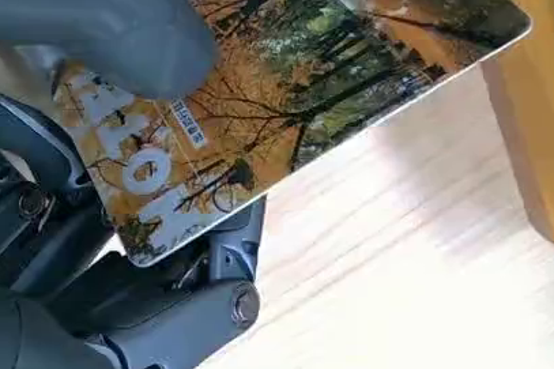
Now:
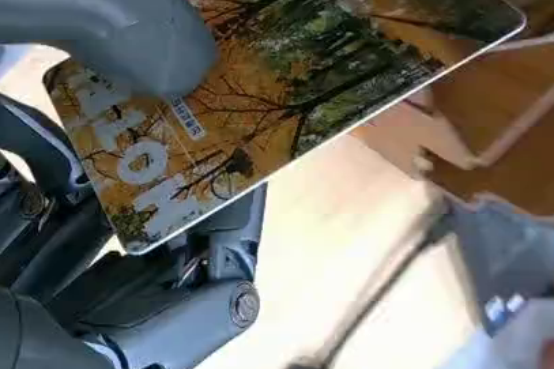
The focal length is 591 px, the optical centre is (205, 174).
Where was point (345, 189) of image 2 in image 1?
out of view
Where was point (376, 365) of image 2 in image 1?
out of view
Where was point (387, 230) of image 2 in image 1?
out of view
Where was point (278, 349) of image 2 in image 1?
out of view
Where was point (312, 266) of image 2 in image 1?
out of view
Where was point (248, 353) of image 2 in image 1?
out of view
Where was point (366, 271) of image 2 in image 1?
out of view
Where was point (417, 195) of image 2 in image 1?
out of view
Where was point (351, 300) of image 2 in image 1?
out of view
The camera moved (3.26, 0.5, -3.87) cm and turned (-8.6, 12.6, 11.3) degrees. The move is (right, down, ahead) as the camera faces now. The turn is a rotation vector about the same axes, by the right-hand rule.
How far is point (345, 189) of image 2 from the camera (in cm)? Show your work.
Same point in image 1: out of view, so can't triangulate
Depth by eye ≈ 35.7 cm
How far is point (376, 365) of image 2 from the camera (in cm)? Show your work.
Same point in image 1: out of view, so can't triangulate
Depth by eye ≈ 47.8 cm
